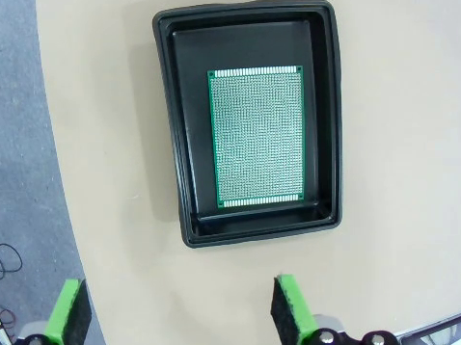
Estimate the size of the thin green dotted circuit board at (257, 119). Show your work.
Physical span ≈ 12.0 cm
Opposite edges: (254, 67), (264, 204)
Span in the image = √((264 − 254)² + (204 − 67)²) = 137 px
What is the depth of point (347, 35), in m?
0.26
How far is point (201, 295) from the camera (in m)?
0.34
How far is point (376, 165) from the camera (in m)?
0.30
